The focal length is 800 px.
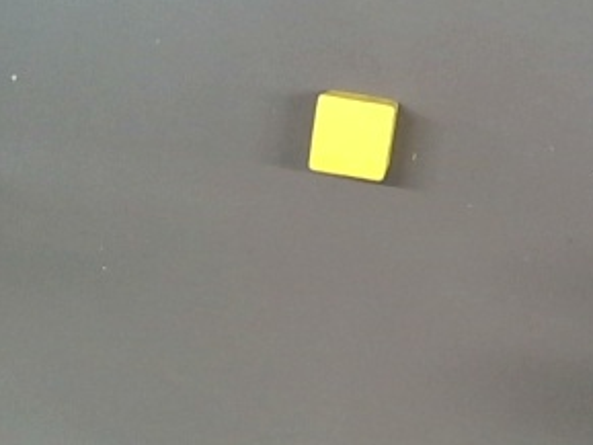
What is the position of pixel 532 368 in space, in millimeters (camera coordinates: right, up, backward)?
(175, -109, -573)

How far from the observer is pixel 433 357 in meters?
0.58

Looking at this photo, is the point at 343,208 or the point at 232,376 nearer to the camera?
the point at 343,208

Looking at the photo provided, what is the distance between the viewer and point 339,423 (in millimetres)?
609

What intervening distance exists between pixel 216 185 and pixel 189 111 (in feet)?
0.18

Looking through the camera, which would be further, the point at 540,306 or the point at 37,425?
the point at 37,425

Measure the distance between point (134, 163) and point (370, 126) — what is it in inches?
7.13

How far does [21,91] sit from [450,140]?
30.2 cm

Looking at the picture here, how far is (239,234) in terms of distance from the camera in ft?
1.93

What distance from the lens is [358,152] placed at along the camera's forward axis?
51.2 cm

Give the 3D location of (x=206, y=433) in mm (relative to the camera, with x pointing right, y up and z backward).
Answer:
(-67, -162, -629)

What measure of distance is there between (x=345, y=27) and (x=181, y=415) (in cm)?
31.6

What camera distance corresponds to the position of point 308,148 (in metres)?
0.56

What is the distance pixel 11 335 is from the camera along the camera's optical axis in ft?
2.09

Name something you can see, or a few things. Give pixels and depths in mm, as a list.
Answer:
- block (353, 136): 511 mm

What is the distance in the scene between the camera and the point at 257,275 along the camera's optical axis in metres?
0.59

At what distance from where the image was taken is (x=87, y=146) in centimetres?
59.3

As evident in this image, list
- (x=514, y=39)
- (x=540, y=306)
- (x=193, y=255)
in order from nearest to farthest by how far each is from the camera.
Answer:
1. (x=514, y=39)
2. (x=540, y=306)
3. (x=193, y=255)
